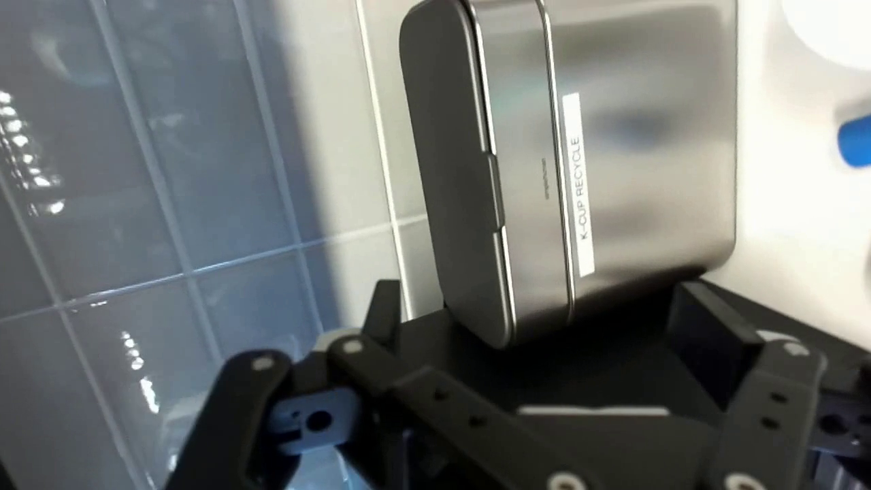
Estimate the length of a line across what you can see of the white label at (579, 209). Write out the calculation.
True size ≈ 12.2 cm
Edge pixels: (569, 94), (586, 275)
Apparent size = √((586 − 569)² + (275 − 94)²) = 182 px
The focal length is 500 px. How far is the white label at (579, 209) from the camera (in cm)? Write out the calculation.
Depth = focal length × true size ÷ apparent size = 500 × 12.2 ÷ 182 = 33.5 cm
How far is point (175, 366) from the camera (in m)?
0.493
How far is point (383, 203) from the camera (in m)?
0.541
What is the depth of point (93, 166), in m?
0.417
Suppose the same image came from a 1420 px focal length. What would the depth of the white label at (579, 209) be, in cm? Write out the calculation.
Depth = focal length × true size ÷ apparent size = 1420 × 12.2 ÷ 182 = 95.2 cm
